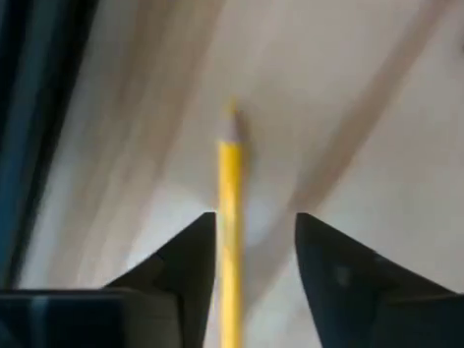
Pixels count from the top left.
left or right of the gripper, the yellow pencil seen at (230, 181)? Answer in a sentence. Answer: To line up with the yellow pencil seen at (230, 181), the gripper must shift left.
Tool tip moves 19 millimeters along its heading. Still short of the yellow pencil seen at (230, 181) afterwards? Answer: no
